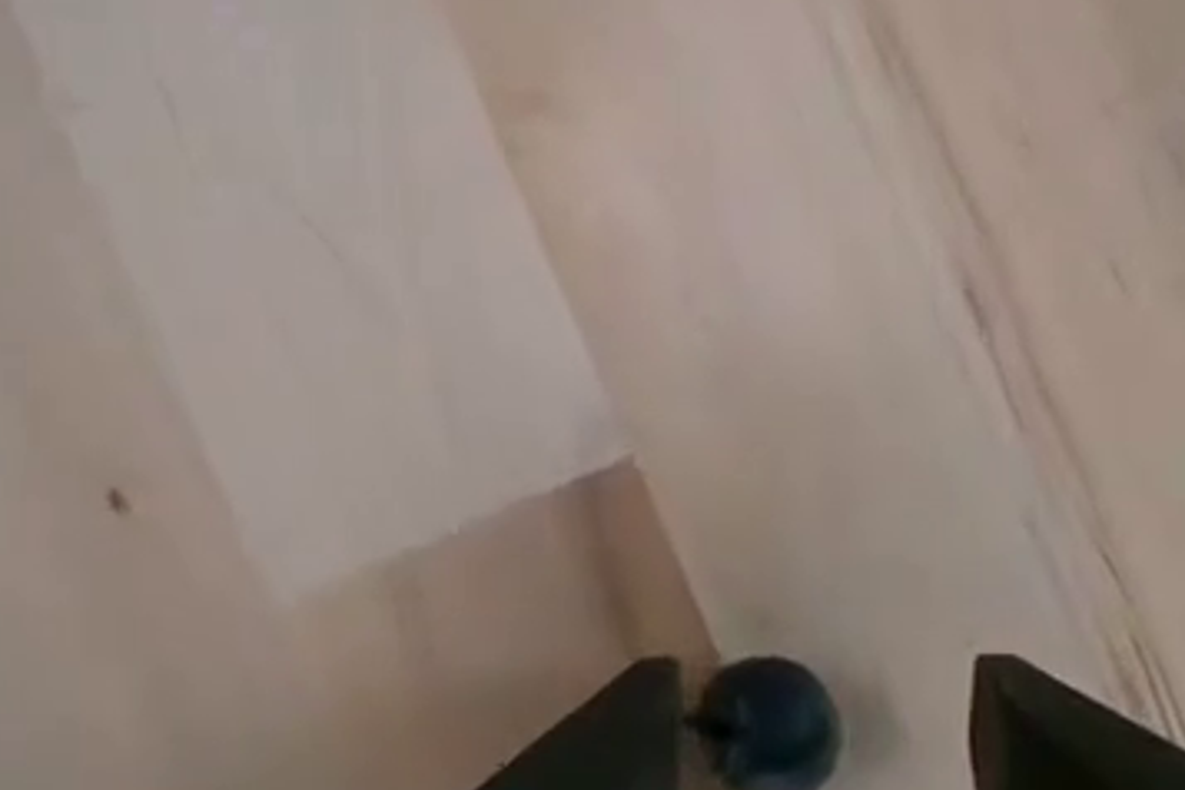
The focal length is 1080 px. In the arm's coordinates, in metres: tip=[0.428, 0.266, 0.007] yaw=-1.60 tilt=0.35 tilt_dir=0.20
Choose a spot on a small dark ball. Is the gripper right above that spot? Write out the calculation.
Small dark ball: pixel (768, 731)
Where the gripper would land: (842, 696)
Offset right in the picture ~ -0.008 m
Offset up in the picture ~ -0.002 m
Picture right, in the arm's axes = (cos(yaw), sin(yaw)) = (cos(-1.60), sin(-1.60)) = (-0.029, -1.000)
Picture up, in the arm's axes = (-sin(yaw), cos(yaw)) = (1.000, -0.029)
Move = offset right * picture right + offset up * picture up = -0.008 * (-0.029, -1.000) + (-0.002) * (1.000, -0.029) = (-0.002, 0.008) m
New position = tip + move = (0.428, 0.266) + (-0.002, 0.008) = (0.426, 0.274) m
Length of the move = sqrt((-0.002)**2 + 0.008**2) = 0.008 m
Lined up (within 0.02 m)? 0.008 < 0.02, so yes
